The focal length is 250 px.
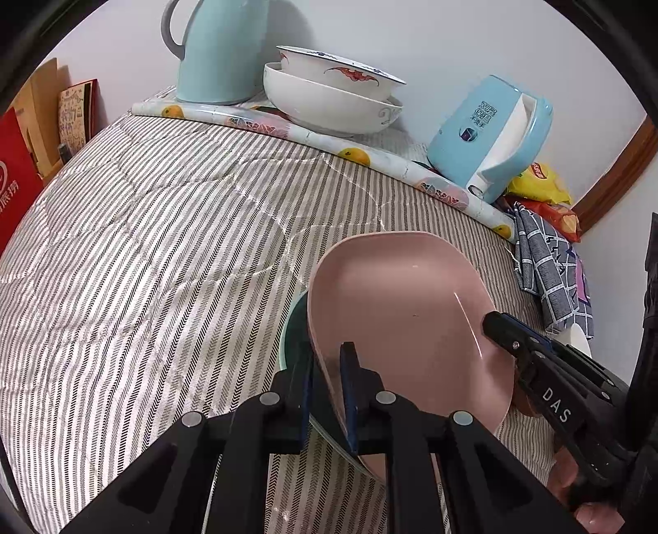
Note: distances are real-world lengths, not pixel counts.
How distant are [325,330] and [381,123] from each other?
261mm

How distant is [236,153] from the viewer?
0.23 meters

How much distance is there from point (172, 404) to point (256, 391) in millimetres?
55

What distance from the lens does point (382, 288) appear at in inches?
6.10

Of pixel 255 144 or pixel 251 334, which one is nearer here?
pixel 251 334

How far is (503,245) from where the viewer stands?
1.046 ft

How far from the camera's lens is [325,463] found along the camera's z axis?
129mm

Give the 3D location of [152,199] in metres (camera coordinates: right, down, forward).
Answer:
(-0.155, -0.078, 0.179)

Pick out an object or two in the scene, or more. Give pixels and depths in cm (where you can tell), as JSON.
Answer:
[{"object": "teal plate", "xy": [294, 341]}, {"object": "striped bed cover", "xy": [156, 254], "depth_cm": 15.9}, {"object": "pink plate", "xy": [403, 312], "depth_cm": 15.5}]

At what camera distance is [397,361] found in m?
0.14

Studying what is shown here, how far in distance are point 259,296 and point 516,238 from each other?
371mm

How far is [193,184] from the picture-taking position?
19.9 cm

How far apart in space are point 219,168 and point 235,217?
71mm

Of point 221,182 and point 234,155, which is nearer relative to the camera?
point 221,182

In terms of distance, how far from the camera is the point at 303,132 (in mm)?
252

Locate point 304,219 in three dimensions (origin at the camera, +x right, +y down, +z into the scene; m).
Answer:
(-0.017, -0.057, 0.214)

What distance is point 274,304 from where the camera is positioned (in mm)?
171

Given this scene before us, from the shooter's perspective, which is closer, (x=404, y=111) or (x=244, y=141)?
(x=244, y=141)
